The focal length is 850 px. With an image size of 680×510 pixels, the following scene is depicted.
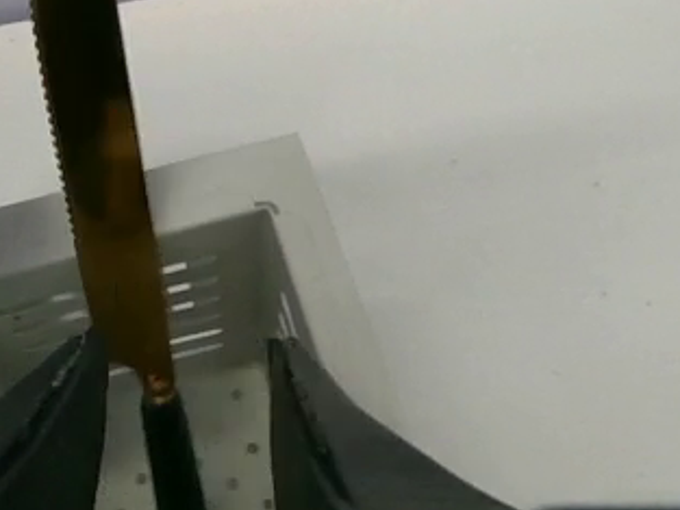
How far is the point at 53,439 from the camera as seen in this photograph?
3.99 inches

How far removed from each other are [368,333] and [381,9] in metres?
0.228

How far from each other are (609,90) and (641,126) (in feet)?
0.065

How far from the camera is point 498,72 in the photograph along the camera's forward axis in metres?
0.353

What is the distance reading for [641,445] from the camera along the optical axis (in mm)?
295

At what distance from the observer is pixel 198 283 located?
191 millimetres

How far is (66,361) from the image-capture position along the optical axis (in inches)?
4.85

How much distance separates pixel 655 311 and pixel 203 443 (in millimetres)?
167

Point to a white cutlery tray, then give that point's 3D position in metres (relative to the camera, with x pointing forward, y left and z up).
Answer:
(233,270), at (0.191, 0.024, -0.003)

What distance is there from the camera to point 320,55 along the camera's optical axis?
349 millimetres

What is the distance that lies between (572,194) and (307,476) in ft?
0.858

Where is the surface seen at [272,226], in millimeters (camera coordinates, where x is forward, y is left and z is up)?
(173, 14, 6)

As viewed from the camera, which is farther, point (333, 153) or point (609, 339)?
point (333, 153)

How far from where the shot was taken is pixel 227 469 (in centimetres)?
25.6

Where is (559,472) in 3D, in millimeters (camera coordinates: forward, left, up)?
(289, -70, -71)

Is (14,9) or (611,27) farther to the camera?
(611,27)

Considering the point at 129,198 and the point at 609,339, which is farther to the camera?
the point at 609,339

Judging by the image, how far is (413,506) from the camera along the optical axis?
7.7 centimetres
